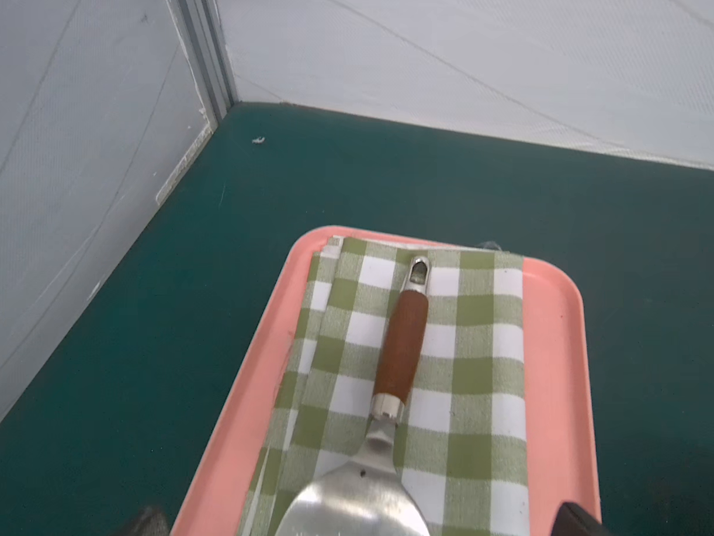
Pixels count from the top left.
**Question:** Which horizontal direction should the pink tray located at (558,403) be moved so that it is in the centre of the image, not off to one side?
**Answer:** left

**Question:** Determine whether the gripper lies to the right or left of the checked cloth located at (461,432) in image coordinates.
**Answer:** left

